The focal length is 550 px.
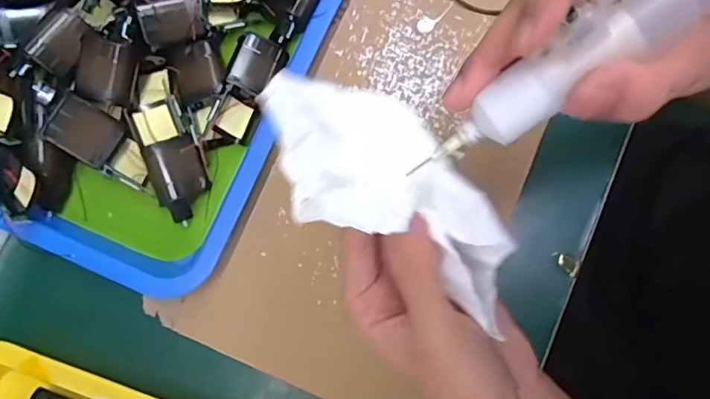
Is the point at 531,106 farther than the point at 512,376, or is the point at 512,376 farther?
the point at 512,376

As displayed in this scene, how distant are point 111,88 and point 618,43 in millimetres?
320

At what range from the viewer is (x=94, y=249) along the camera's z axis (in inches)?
14.78

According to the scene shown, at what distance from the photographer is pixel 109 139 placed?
1.233 ft

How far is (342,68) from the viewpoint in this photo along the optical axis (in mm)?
424

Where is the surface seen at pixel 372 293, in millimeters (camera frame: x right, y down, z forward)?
(9, 46, 268)

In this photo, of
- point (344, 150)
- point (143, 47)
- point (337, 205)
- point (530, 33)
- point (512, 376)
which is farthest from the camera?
point (143, 47)

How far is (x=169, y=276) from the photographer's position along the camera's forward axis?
375mm

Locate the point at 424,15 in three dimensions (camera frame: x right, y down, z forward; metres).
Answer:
(0.054, -0.144, 0.429)

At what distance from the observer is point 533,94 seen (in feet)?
0.663

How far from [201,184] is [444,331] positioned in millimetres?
227

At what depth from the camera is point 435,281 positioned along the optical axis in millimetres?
239

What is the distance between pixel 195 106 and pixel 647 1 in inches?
11.98

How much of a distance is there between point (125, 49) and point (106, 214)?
0.392 ft

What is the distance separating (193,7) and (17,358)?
0.878 ft

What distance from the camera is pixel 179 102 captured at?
1.301 ft

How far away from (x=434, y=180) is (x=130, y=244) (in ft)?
0.847

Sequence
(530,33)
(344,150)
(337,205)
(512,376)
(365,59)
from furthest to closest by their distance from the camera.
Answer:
(365,59) → (512,376) → (344,150) → (337,205) → (530,33)

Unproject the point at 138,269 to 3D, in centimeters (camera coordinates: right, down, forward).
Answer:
(-14.7, 4.7, 37.2)

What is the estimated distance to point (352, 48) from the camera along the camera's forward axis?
427mm

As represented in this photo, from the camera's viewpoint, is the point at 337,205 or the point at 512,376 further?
the point at 512,376

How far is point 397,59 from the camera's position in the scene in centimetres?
42.4

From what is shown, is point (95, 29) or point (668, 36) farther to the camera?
point (95, 29)
